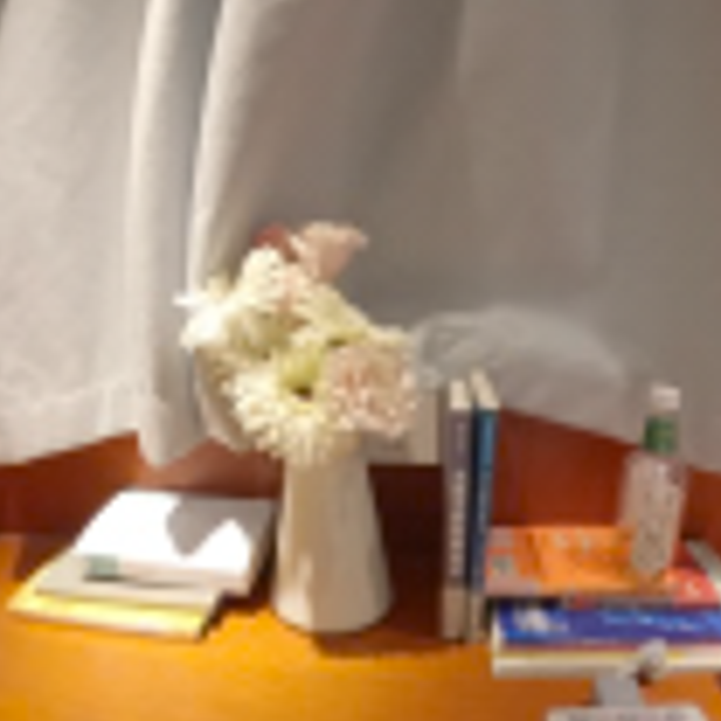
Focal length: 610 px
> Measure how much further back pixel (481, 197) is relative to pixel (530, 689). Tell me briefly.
By about 19.3 centimetres.
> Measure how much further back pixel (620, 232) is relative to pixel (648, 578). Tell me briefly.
By about 11.2 centimetres.
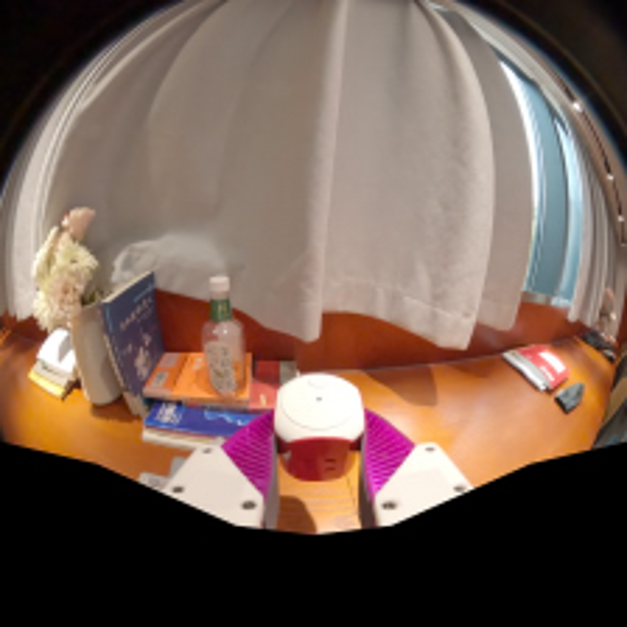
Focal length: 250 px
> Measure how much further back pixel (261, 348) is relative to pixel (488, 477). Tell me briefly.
By about 25.7 centimetres.
